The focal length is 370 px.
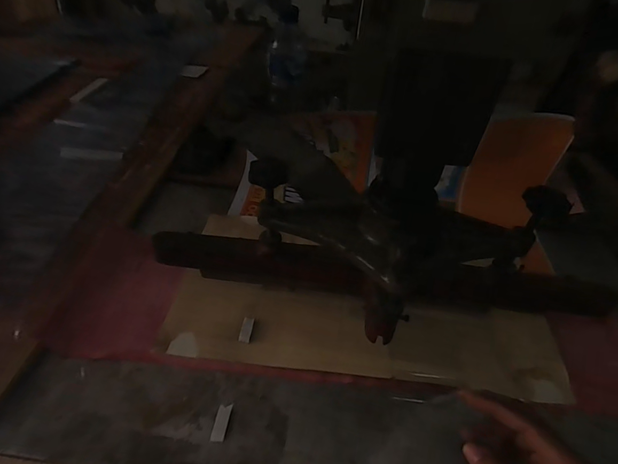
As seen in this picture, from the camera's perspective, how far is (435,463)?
33.3 cm

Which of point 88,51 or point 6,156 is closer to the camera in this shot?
point 6,156

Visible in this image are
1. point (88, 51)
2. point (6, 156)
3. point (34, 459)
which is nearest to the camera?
point (34, 459)

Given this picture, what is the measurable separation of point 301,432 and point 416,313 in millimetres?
177

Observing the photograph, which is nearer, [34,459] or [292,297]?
[34,459]

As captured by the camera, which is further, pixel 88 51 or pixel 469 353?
pixel 88 51

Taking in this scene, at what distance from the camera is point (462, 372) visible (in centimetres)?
40.6

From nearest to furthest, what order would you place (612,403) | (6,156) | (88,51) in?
(612,403) → (6,156) → (88,51)

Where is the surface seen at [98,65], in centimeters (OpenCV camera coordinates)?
(-52.0, -41.1, 90.9)

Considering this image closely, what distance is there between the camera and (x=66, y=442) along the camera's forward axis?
33.2 centimetres

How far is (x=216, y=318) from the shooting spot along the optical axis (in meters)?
0.431

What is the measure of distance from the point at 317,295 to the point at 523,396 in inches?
9.76

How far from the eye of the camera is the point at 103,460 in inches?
12.75

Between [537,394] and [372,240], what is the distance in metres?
0.250

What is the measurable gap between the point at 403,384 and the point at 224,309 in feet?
0.712

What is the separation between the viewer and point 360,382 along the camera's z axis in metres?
0.380

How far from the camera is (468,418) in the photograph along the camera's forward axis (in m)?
0.342

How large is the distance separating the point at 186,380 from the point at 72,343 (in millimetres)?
133

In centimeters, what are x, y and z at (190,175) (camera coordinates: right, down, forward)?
(-20.5, -9.7, 63.7)

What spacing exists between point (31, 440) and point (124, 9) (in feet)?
6.122

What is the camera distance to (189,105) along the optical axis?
0.776m

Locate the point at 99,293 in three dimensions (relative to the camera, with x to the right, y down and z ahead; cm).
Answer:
(-25.1, 7.3, 44.0)

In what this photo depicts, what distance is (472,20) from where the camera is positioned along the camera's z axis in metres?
0.198
